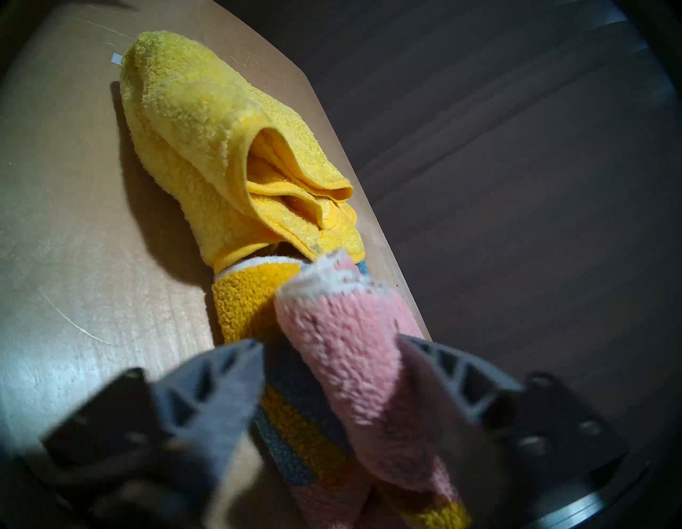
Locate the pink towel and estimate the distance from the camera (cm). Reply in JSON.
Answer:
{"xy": [351, 361], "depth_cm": 9.2}

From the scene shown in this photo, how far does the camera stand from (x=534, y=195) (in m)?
0.74

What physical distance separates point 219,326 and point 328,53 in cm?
160.0

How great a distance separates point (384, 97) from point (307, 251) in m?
1.17

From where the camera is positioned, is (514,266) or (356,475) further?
(514,266)

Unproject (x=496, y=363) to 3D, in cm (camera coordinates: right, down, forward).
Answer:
(50.2, 31.9, 76.1)

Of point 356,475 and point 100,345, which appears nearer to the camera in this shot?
point 100,345

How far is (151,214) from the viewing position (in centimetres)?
12.4

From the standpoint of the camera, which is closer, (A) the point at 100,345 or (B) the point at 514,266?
(A) the point at 100,345

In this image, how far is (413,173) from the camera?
0.96m

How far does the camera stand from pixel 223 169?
0.09 metres

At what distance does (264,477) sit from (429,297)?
2.887 ft

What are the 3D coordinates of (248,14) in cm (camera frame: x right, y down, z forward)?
(-61.5, -171.1, 147.1)

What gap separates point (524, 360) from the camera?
71.2cm

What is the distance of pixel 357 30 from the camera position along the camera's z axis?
3.800 ft

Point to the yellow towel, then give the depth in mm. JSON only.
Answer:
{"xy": [207, 140], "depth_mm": 89}

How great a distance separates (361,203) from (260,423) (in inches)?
13.79

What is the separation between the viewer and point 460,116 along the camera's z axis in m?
0.88

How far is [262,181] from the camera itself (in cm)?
12.4
